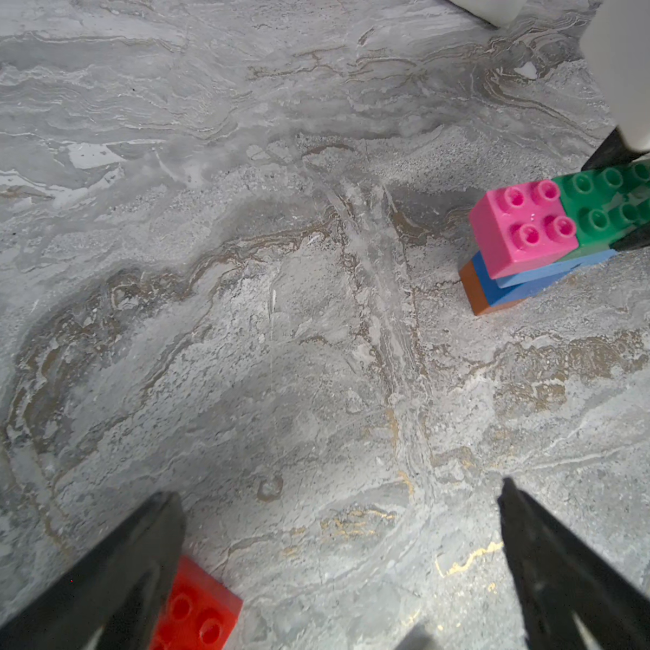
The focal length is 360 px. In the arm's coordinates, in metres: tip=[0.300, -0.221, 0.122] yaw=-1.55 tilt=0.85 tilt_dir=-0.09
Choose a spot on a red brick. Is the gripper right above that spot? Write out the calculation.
Red brick: pixel (197, 611)
Where the gripper would land: (318, 485)
Gap right in the picture: about -0.054 m
Gap up in the picture: about -0.047 m
Picture right, in the arm's axes = (cos(yaw), sin(yaw)) = (cos(-1.55), sin(-1.55)) = (0.021, -1.000)
Picture up, in the arm's axes = (-sin(yaw), cos(yaw)) = (1.000, 0.021)
Move = gap right * picture right + gap up * picture up = -0.054 * (0.021, -1.000) + (-0.047) * (1.000, 0.021) = (-0.048, 0.053) m
Target = tip + move = (0.300, -0.221) + (-0.048, 0.053) = (0.252, -0.168) m
Distance to move = sqrt((-0.048)^2 + 0.053^2) = 0.072 m
Lined up (within 0.02 m)? 0.072 >= 0.02, so no
